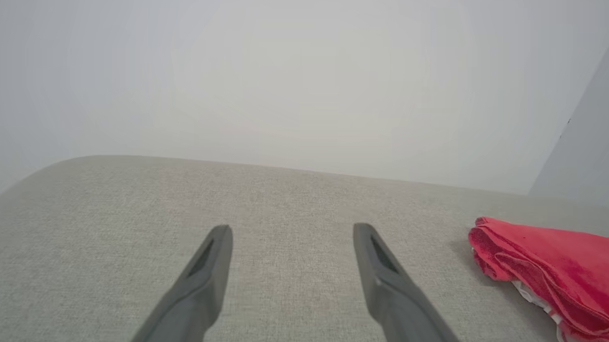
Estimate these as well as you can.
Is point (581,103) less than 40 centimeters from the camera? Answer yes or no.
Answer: No
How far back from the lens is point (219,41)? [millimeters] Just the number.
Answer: 558
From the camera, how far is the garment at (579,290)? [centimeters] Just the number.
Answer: 25
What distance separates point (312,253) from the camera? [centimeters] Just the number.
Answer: 30
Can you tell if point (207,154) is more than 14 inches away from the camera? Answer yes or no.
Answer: Yes
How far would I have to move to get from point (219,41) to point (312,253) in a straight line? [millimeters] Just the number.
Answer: 443
